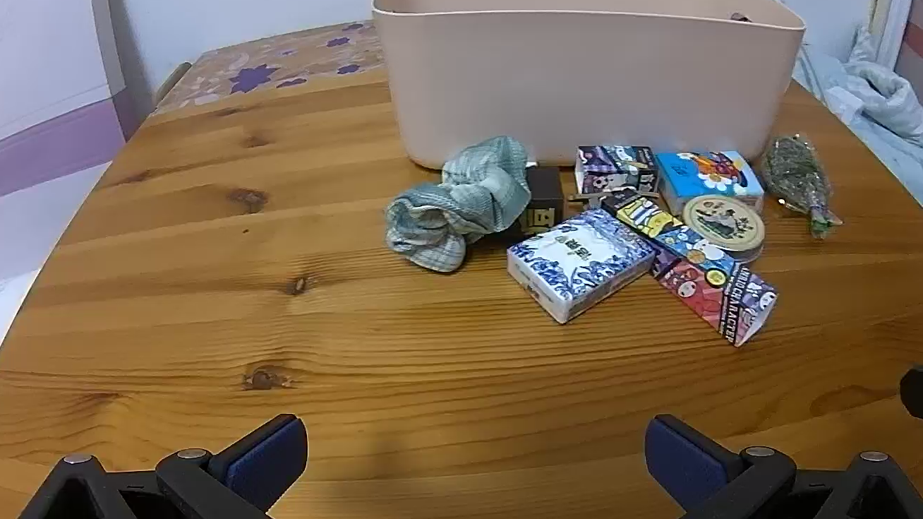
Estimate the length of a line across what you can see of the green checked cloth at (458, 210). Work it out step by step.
True size ≈ 8.4 cm
Endpoints: (398, 253), (529, 161)
Apparent size = √((529 − 398)² + (253 − 161)²) = 160 px
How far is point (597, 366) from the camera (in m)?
0.242
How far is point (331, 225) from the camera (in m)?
0.322
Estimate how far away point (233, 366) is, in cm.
25.0
